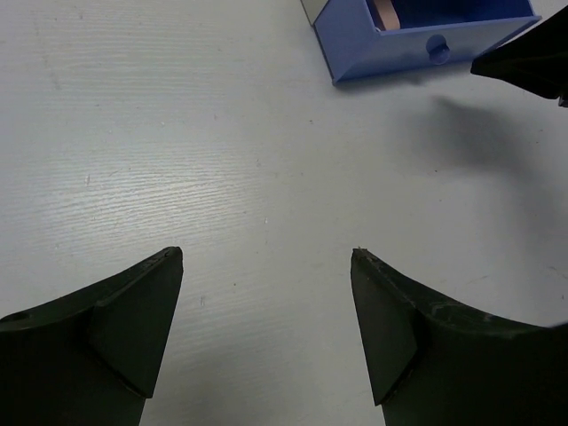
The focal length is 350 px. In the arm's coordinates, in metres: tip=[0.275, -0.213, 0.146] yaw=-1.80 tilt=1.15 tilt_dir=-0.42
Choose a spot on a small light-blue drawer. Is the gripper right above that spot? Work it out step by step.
Small light-blue drawer: at (442, 31)
Going straight down, the gripper lands at: (203, 273)
Offset right in the picture ≈ 0.185 m
Offset up in the picture ≈ 0.214 m
Picture right, in the arm's axes = (cos(yaw), sin(yaw)) = (cos(-1.80), sin(-1.80)) = (-0.227, -0.974)
Picture up, in the arm's axes = (-sin(yaw), cos(yaw)) = (0.974, -0.227)
Move = offset right * picture right + offset up * picture up = 0.185 * (-0.227, -0.974) + 0.214 * (0.974, -0.227) = (0.166, -0.229) m
Goal = tip + move = (0.275, -0.213) + (0.166, -0.229) = (0.441, -0.442) m
Length of the move = sqrt(0.166^2 + (-0.229)^2) = 0.283 m
Lined up (within 0.02 m)? 0.283 >= 0.02, so no
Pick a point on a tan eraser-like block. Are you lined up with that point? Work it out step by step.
Tan eraser-like block: at (391, 18)
Going straight down, the gripper lands at: (203, 273)
Offset right in the picture ≈ 0.159 m
Offset up in the picture ≈ 0.247 m
Picture right, in the arm's axes = (cos(yaw), sin(yaw)) = (cos(-1.80), sin(-1.80)) = (-0.227, -0.974)
Picture up, in the arm's axes = (-sin(yaw), cos(yaw)) = (0.974, -0.227)
Move = offset right * picture right + offset up * picture up = 0.159 * (-0.227, -0.974) + 0.247 * (0.974, -0.227) = (0.204, -0.211) m
Goal = tip + move = (0.275, -0.213) + (0.204, -0.211) = (0.479, -0.424) m
Length of the move = sqrt(0.204^2 + (-0.211)^2) = 0.293 m
Lined up (within 0.02 m)? 0.293 >= 0.02, so no
